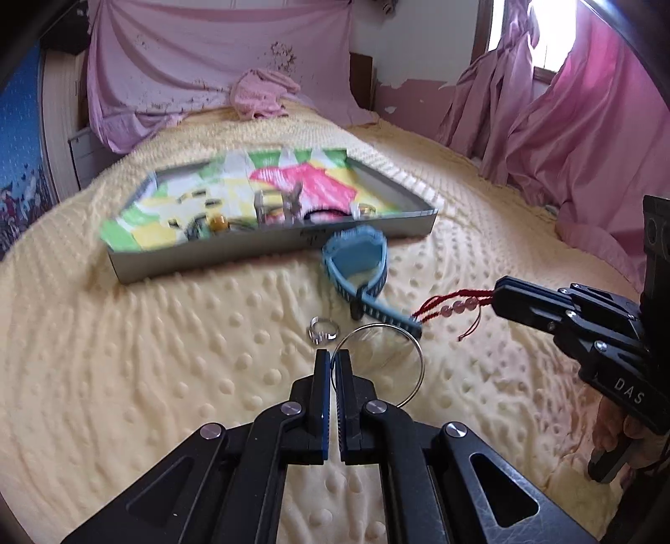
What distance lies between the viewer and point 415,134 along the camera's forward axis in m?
1.090

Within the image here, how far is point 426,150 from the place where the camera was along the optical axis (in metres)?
0.948

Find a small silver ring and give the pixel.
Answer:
[322, 330]

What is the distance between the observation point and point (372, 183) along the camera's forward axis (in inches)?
15.19

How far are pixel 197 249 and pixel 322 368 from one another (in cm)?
14.4

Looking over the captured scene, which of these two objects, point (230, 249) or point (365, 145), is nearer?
point (230, 249)

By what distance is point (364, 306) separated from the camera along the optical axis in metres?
0.177

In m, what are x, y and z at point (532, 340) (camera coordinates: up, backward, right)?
(-0.048, -0.197, 0.202)

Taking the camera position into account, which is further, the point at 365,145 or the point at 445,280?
the point at 365,145

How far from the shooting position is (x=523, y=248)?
0.462 m

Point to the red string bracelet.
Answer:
[452,307]

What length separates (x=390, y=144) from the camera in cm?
97.7

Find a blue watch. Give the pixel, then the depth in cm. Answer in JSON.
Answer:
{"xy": [356, 260], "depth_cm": 21.2}

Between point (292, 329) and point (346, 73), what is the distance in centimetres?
183.0

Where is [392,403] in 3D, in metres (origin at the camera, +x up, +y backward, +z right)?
(-0.067, -0.142, 0.037)

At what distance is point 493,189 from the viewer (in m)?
0.705

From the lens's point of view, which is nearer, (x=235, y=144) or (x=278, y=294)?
(x=278, y=294)

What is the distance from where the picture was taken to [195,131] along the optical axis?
697mm

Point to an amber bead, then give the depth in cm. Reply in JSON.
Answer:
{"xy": [218, 221], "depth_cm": 21.7}

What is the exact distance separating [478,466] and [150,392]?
0.552 ft

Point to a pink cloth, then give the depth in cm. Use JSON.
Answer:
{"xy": [260, 94], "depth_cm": 89.3}

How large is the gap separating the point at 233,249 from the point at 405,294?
0.147 meters

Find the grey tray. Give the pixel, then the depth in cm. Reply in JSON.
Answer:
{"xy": [209, 261], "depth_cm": 19.3}
